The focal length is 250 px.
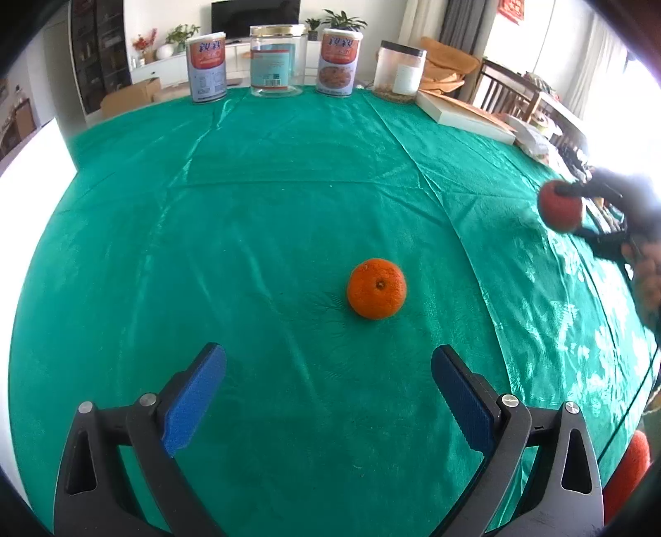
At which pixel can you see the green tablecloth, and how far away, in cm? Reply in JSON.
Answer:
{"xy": [269, 198], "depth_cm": 18.7}

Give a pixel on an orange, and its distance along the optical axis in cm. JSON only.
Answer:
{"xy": [377, 288], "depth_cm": 12.8}

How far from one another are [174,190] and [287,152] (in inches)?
4.42

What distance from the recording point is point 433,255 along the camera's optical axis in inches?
6.88

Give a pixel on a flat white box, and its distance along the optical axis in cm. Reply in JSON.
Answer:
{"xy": [464, 115], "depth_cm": 33.0}

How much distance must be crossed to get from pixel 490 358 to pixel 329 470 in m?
0.12

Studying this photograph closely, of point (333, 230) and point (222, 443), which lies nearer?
point (222, 443)

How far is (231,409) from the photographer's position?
106mm

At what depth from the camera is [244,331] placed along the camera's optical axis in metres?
0.13

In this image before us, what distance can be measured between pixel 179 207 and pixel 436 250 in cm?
20.2

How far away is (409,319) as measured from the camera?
5.69 inches

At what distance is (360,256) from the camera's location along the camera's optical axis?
0.545ft

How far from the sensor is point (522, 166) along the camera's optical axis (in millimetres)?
321

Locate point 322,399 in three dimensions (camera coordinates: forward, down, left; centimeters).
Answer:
(11.6, 6.2, 0.2)

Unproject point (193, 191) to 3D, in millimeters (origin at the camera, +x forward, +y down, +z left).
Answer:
(185, -69, 112)

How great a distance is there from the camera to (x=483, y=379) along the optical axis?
0.258 ft

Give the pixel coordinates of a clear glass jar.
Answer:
(277, 60)

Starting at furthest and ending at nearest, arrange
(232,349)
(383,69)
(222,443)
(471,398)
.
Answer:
(383,69), (232,349), (222,443), (471,398)

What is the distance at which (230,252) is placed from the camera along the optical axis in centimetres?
15.6

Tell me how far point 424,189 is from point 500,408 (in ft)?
0.66

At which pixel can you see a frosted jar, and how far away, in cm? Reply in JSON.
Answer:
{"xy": [399, 70], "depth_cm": 31.3}

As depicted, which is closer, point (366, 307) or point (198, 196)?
point (366, 307)
